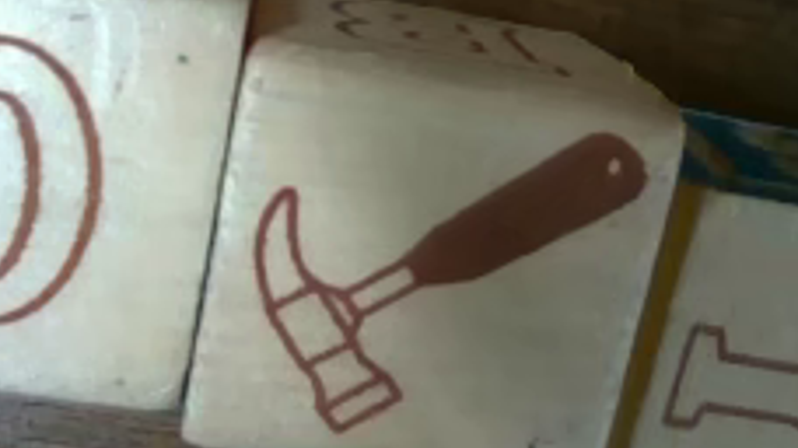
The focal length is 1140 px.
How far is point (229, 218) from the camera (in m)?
0.08
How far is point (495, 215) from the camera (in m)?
0.08
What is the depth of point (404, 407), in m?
0.08
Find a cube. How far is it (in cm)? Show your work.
Position in the image: (453, 162)
Opposite edges: (221, 210), (645, 287)
Span in pixels = √((645 - 221)² + (287 - 210)²) = 431 px
Physical span ≈ 3.0 cm
Depth = focal length · physical span / span in pixels = 1140 · 3.0 / 431 = 7.9 cm
